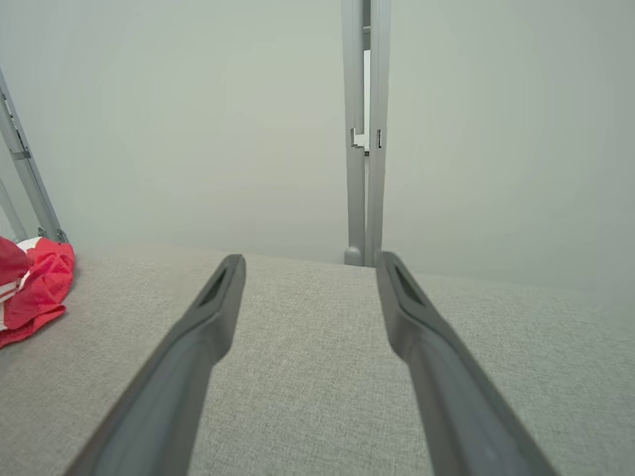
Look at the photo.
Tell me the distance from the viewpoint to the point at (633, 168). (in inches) approximately 21.6 inches
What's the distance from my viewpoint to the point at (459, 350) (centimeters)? approximately 7.3 centimeters
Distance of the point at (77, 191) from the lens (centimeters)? approximately 95.3 centimeters
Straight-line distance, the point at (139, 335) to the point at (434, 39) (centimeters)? approximately 62.3 centimeters
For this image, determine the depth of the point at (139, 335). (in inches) approximately 12.5 inches
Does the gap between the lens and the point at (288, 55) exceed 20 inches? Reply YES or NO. YES
